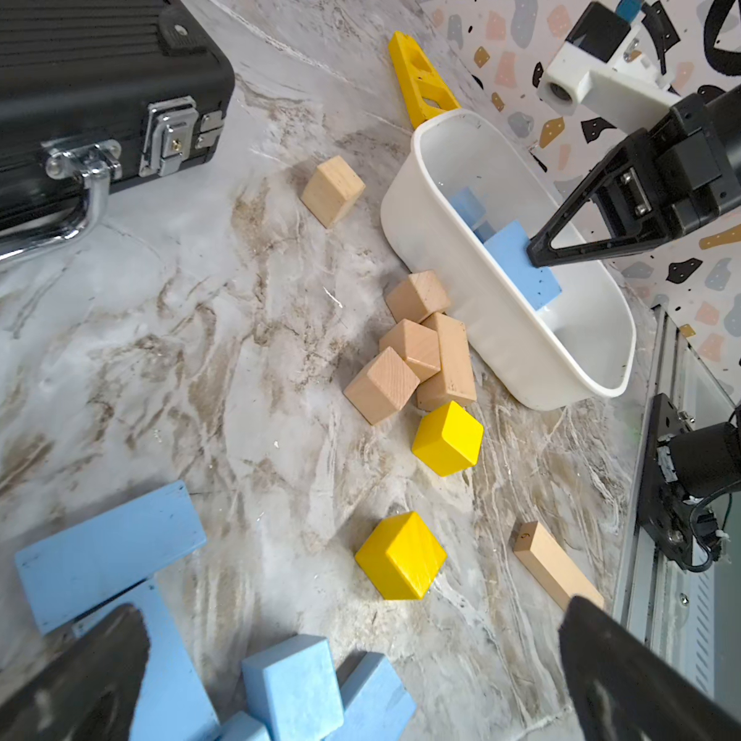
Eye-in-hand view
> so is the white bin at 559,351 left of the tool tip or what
nope
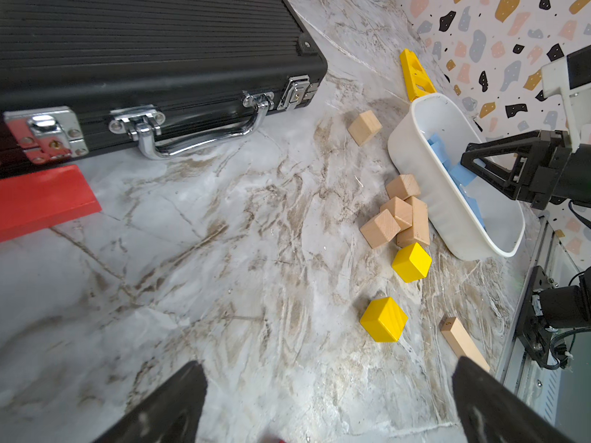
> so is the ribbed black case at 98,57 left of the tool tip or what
yep
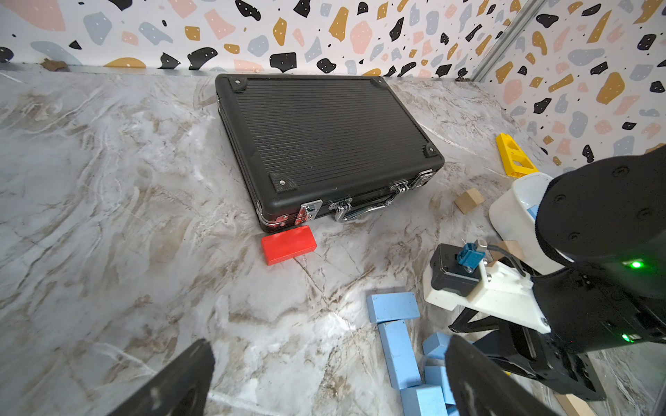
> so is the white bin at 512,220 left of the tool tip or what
nope
